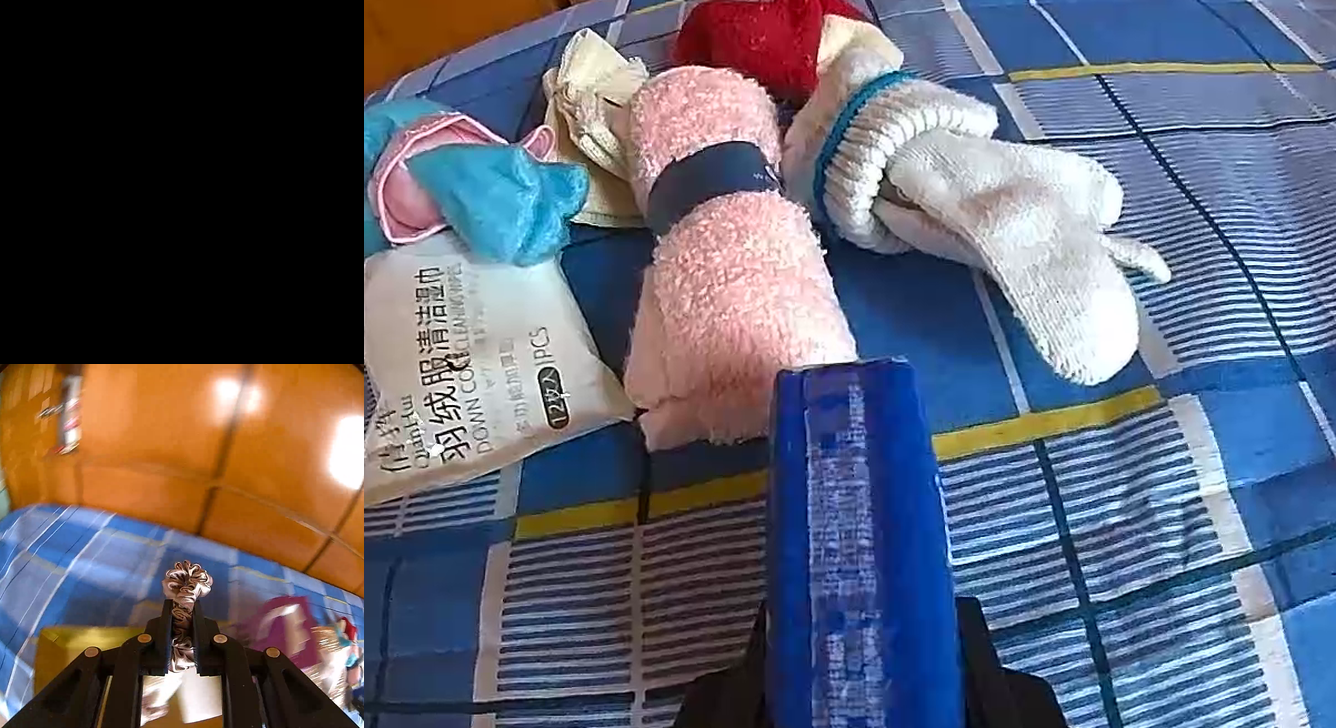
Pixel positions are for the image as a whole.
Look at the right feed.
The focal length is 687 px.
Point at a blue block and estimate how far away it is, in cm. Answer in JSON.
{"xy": [856, 549], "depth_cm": 9.7}
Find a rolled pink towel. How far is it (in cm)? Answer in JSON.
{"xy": [728, 261], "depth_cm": 14.7}
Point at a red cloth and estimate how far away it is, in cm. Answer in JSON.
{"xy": [762, 39], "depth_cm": 22.3}
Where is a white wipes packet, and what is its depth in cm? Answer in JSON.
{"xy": [462, 372], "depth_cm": 15.4}
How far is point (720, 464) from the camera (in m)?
0.16
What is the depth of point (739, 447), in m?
0.17
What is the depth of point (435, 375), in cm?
15.1
